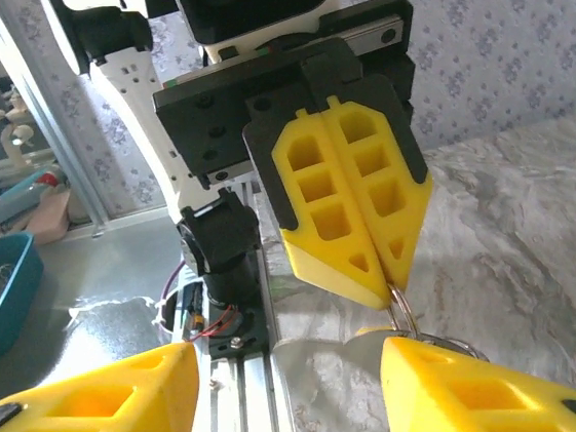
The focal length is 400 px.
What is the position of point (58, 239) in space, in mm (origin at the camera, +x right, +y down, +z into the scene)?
(-436, 45, 753)

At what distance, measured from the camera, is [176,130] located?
141 millimetres

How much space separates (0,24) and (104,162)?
25.9 cm

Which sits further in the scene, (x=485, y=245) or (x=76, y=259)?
(x=76, y=259)

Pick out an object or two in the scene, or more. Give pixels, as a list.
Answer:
- keyring (399, 308)

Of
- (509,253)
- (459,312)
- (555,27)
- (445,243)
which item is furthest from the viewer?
(555,27)

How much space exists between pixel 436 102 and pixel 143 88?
0.575 meters

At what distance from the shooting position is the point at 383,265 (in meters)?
0.120

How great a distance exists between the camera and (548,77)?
78.8 cm

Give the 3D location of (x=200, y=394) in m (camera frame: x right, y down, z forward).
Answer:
(-0.093, 0.190, 0.427)

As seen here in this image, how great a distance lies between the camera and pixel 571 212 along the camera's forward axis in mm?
543

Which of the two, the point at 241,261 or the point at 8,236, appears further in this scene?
the point at 8,236

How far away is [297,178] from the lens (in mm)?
123

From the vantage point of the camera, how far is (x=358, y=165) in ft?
0.417

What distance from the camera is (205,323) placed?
509 mm

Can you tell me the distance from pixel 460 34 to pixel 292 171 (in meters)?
0.738

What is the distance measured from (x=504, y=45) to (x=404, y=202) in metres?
0.784

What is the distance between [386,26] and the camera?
14.7 centimetres
